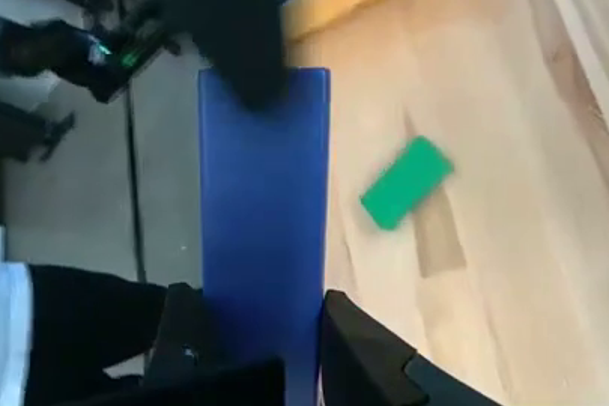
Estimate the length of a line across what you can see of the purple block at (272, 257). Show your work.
Physical size: about 2.4 cm
Edge pixels: (202, 257), (324, 257)
Apparent size = 324 - 202 = 122 px
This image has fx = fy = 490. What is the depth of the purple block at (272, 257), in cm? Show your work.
Depth = focal length * physical size / apparent size = 490 * 2.4 / 122 = 9.6 cm
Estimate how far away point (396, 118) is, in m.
0.350
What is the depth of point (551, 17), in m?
0.285
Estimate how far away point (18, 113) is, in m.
3.080
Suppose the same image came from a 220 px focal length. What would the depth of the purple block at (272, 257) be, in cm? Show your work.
Depth = focal length * physical size / apparent size = 220 * 2.4 / 122 = 4.3 cm
